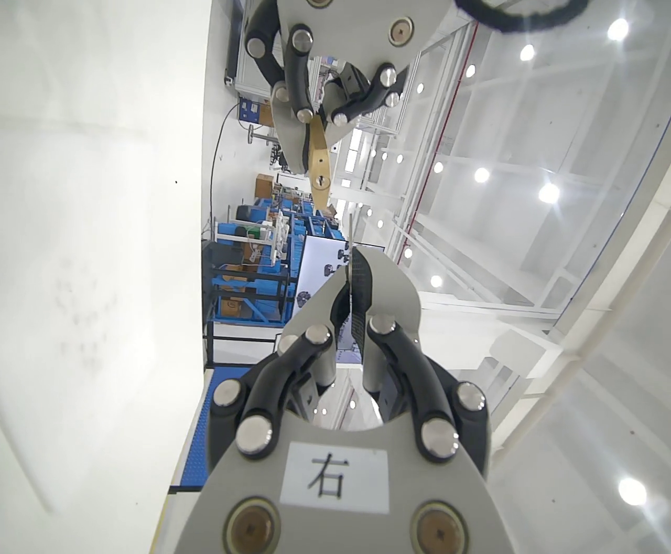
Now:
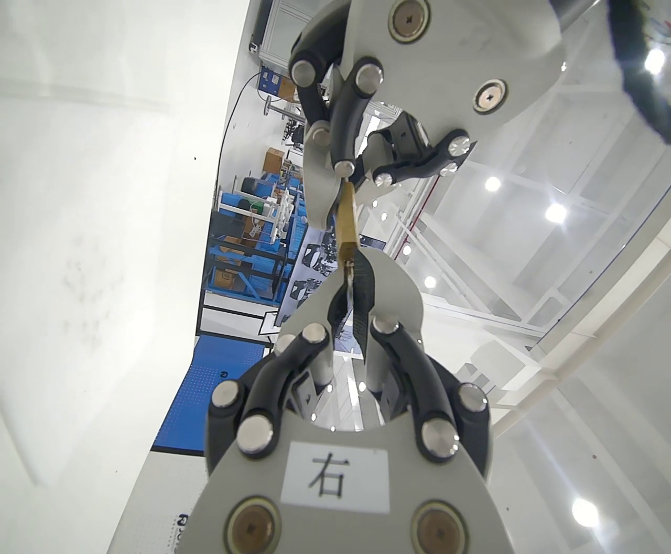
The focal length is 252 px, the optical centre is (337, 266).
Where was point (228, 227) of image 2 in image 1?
[227, 255]
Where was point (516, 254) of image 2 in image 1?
[517, 240]
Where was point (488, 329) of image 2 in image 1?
[502, 319]
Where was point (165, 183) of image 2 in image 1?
[150, 206]
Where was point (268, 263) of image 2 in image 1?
[272, 285]
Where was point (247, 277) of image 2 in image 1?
[253, 302]
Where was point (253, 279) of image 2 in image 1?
[260, 304]
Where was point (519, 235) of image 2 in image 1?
[516, 221]
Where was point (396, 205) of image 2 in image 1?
[390, 210]
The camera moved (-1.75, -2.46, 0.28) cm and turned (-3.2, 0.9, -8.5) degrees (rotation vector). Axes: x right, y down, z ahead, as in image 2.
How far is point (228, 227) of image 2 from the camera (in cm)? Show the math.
Match in image 1: (227, 255)
Lens distortion: small
With the camera's turn undone = (227, 255) rotated by (3.2, -0.9, 8.5) degrees = (226, 224)
Disparity in y = 224 - 227 = -3 px, too small to triangulate
Depth ≈ 217.7 cm
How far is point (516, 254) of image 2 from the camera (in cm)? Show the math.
Match in image 1: (517, 240)
Lens distortion: small
With the camera's turn undone = (517, 240) rotated by (3.2, -0.9, 8.5) degrees = (515, 253)
Disparity in x = 515 - 516 = -1 px, too small to triangulate
Depth ≈ 460.4 cm
